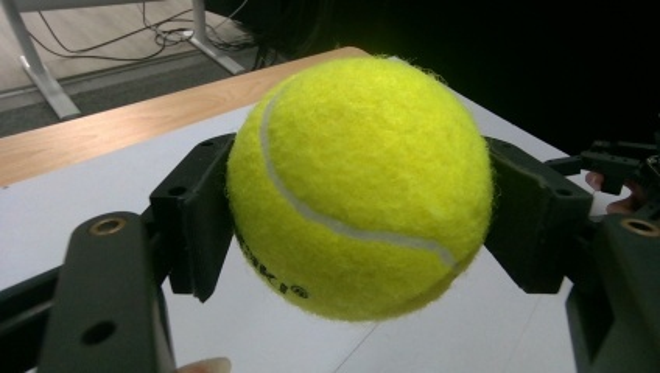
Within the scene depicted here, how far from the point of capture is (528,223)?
83mm

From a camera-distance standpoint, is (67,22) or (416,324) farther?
(67,22)

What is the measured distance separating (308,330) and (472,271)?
0.566ft

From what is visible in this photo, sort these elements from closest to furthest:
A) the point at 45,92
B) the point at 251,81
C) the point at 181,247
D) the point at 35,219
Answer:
the point at 181,247, the point at 35,219, the point at 251,81, the point at 45,92

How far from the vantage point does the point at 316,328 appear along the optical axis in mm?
258

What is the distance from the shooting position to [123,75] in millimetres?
1631

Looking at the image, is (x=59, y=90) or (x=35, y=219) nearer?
(x=35, y=219)

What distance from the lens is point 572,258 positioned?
77 millimetres

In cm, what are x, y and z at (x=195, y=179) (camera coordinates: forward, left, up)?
(8.2, 3.3, 0.2)

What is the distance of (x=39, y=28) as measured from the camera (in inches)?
69.60

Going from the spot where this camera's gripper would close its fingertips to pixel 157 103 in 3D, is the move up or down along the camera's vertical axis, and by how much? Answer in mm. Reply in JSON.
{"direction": "up", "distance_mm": 107}

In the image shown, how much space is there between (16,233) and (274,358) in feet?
0.748

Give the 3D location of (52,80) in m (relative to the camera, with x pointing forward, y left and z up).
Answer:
(1.431, 1.187, 0.457)

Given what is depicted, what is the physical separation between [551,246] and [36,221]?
0.356 meters

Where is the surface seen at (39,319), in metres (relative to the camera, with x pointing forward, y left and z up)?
(0.065, 0.056, -0.026)

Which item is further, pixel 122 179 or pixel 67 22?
pixel 67 22

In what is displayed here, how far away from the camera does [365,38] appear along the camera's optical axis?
146.3cm

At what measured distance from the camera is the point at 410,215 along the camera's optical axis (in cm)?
7.0

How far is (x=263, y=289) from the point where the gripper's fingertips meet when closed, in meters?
0.195

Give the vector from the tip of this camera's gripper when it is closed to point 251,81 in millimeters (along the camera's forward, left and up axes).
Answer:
(428, 130, 163)

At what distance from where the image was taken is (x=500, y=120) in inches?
21.84

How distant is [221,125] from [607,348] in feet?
1.339

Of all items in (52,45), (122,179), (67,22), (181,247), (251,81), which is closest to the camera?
(181,247)

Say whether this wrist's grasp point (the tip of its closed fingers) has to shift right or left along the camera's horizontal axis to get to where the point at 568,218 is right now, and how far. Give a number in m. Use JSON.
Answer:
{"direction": "right", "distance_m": 0.050}

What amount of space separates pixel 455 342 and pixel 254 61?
1.959 metres

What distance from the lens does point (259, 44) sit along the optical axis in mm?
2124

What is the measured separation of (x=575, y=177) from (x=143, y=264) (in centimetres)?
55.6
